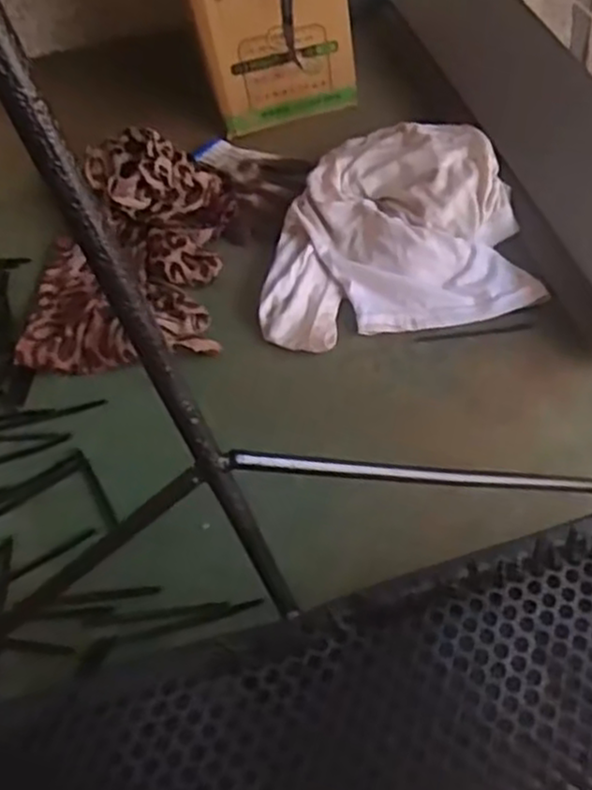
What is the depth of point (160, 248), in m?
0.658
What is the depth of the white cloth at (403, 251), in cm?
71.2
